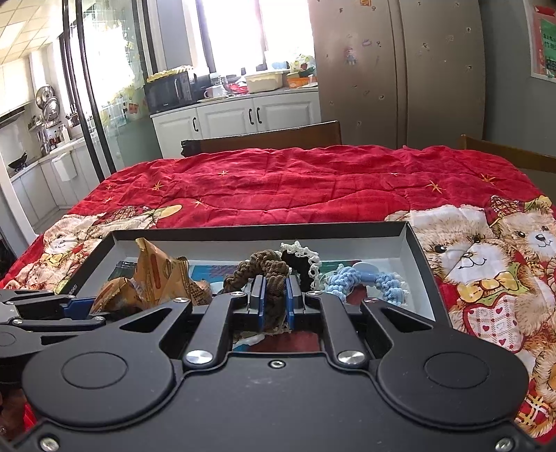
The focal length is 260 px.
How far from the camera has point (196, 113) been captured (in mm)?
1727

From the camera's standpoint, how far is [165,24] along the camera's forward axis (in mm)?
1687

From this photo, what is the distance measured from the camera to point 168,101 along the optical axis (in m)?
1.75

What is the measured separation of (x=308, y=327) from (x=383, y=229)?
5.95 inches

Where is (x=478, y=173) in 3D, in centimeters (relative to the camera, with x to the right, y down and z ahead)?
(33.8, -7.6, 33.1)

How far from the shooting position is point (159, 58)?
6.066 ft

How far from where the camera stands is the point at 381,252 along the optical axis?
0.704 feet

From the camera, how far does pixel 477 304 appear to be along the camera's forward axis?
156 mm

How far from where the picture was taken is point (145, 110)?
1903 mm

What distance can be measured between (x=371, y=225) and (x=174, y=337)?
18.7 cm

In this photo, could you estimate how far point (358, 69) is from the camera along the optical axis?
103.6cm

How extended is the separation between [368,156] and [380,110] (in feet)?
2.87

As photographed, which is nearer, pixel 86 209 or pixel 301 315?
pixel 301 315

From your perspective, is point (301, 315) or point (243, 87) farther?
point (243, 87)

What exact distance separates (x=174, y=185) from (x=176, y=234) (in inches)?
8.53

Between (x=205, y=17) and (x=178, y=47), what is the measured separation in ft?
1.19

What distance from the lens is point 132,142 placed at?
183.8 cm

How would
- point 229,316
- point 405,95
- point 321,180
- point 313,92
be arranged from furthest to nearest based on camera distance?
point 313,92
point 405,95
point 321,180
point 229,316

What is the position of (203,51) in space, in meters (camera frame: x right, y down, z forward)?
(-0.635, -1.459, 1.863)

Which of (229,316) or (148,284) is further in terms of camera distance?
(148,284)

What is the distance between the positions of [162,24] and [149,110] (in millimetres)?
883

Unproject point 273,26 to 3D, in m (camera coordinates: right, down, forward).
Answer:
(-0.023, -1.527, 1.647)

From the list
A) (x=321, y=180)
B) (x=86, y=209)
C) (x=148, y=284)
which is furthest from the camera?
(x=86, y=209)
